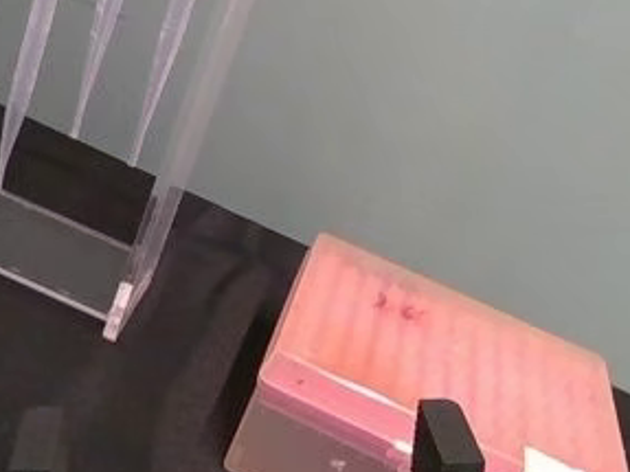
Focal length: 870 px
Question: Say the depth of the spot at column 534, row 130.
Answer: 70.2 cm

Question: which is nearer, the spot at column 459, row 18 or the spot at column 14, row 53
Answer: The spot at column 459, row 18

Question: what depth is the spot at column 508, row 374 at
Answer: 31.4 cm

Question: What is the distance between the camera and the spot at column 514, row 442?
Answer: 28.4 cm

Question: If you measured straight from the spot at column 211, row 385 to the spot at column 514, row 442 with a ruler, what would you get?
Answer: 10.7 cm

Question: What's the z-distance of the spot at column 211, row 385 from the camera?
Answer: 32.5 cm

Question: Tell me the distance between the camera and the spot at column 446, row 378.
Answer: 29.8 cm

